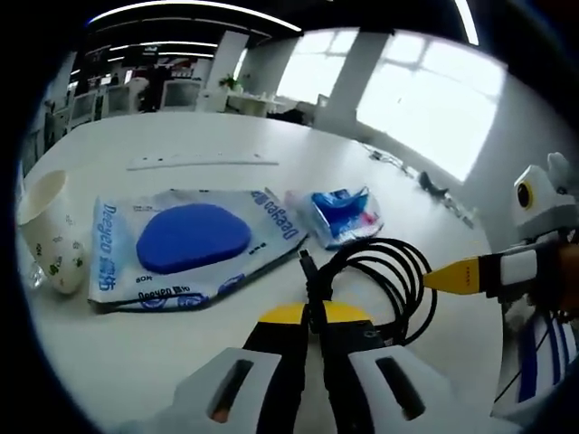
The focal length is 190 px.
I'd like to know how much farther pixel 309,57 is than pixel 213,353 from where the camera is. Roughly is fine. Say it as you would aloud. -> Two hundred seventy-five centimetres
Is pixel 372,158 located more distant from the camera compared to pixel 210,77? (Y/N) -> N
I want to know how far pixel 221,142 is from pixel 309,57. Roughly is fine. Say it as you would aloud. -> Four hundred centimetres
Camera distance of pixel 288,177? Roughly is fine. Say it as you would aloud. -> Thirty-four centimetres
